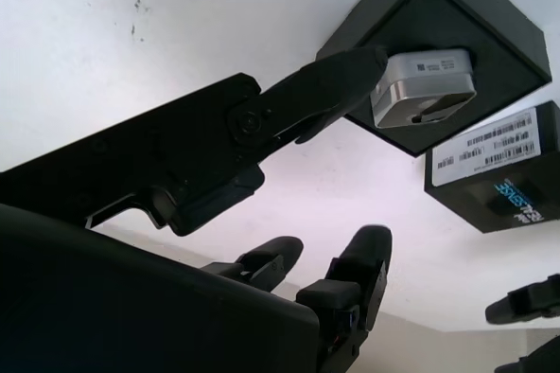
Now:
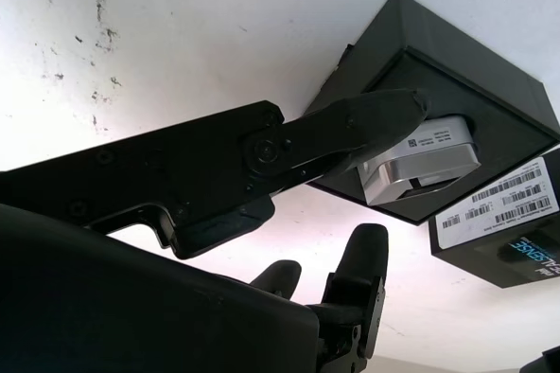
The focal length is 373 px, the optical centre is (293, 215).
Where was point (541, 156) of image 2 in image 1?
[534, 106]
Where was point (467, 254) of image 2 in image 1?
[456, 194]
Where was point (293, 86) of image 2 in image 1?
[321, 13]
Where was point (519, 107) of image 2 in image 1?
[517, 45]
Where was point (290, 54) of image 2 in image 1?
out of view
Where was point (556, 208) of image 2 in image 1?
[538, 152]
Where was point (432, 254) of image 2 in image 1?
[425, 190]
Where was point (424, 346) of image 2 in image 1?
[405, 298]
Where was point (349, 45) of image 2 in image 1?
out of view
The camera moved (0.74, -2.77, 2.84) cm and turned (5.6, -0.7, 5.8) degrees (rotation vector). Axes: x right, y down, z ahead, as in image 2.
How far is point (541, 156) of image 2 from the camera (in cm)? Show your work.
In image 1: (534, 106)
Lens distortion: small
Corrected for the turn = (534, 106) rotated by (-5.6, 0.7, -5.8) degrees = (524, 121)
Disparity in y = 121 - 156 = -35 px
Pixels from centre = 121 - 215 = -94 px
Depth = (focal length * move down - pixels from centre * move ahead) / disparity = (373 * (-2.77) - (-94) * 2.84) / (-35) = (-1033.21 - (-266.96)) / (-35) = -766.25 / (-35) = 21.9 cm
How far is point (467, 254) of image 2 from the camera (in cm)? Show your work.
In image 1: (456, 194)
Lens distortion: small
Corrected for the turn = (456, 194) rotated by (-5.6, 0.7, -5.8) degrees = (460, 214)
Disparity in y = 214 - 254 = -40 px
Pixels from centre = 214 - 215 = -1 px
Depth = (focal length * move down - pixels from centre * move ahead) / disparity = (373 * (-2.77) - (-1) * 2.84) / (-40) = (-1033.21 - (-2.84)) / (-40) = -1030.37 / (-40) = 25.8 cm
